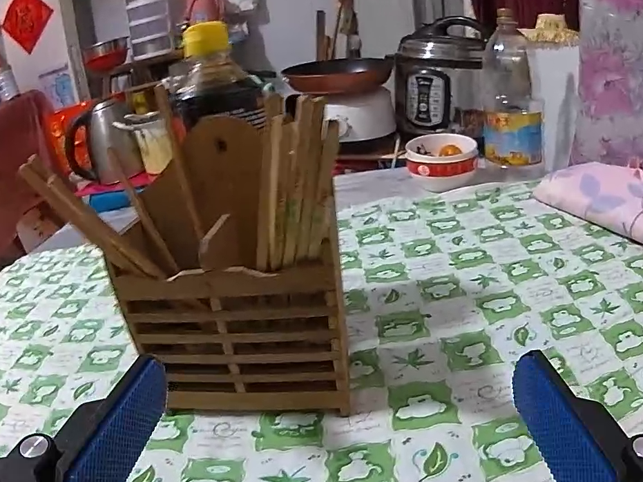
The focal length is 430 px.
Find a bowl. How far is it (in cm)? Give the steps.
Location: (436, 173)
Edges: (407, 162), (477, 162)
Size in pixels = 477 − 407 = 70 px
Physical size ≈ 11.2 cm
Distance = focal length × physical size ÷ size in pixels = 430 × 11.2 ÷ 70 = 68.8 cm
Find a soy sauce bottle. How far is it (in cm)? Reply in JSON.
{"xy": [218, 89], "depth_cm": 27.5}
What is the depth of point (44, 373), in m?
0.32
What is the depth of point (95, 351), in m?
0.35
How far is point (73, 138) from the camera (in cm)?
92.6
